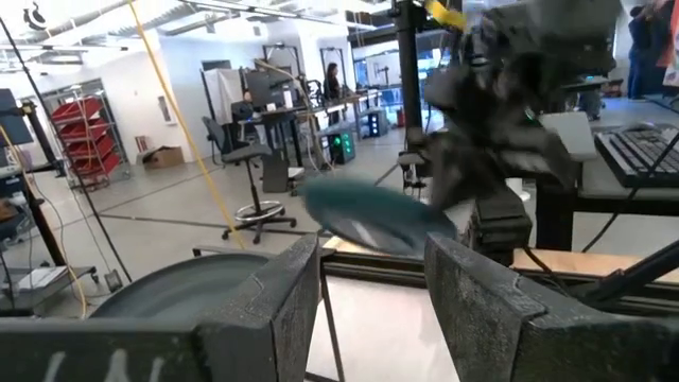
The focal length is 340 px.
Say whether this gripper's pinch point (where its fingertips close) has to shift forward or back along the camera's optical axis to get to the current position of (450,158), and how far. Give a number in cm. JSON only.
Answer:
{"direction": "forward", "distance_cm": 20.2}

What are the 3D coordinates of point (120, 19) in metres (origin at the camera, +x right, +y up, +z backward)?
(-3.341, 2.628, -5.106)

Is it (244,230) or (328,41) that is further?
(328,41)

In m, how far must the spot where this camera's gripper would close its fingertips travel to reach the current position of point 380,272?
0.556

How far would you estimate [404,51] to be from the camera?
88.6 centimetres

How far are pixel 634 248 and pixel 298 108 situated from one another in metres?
3.744

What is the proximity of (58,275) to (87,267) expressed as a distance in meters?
0.254

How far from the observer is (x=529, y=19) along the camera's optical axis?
0.873 ft

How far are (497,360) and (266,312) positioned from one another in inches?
1.76

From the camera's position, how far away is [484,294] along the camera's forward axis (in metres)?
0.069

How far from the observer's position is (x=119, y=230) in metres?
3.541

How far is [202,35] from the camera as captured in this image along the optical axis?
5.432 metres

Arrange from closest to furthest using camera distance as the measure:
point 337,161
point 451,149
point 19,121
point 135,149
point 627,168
1. point 451,149
2. point 627,168
3. point 19,121
4. point 337,161
5. point 135,149

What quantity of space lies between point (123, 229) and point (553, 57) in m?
4.090

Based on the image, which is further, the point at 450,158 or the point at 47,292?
the point at 47,292

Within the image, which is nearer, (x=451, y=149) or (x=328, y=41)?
(x=451, y=149)

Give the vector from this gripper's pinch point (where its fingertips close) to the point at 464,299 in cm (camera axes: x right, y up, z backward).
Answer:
(1.8, -0.5, 3.2)

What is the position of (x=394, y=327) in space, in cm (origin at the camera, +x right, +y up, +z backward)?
(7.8, -20.1, -51.7)

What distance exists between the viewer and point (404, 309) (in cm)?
55.4

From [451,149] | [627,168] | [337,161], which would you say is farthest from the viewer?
[337,161]

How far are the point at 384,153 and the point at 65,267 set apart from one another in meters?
3.734

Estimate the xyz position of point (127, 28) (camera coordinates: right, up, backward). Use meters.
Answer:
(-3.263, 2.526, -5.162)

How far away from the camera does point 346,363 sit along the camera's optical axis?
1.530ft

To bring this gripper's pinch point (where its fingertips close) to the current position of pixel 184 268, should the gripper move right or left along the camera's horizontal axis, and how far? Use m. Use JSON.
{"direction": "left", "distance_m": 0.188}

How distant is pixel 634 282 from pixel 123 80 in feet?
22.260

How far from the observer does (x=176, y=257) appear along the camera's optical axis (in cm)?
276.1

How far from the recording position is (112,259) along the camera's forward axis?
2881mm
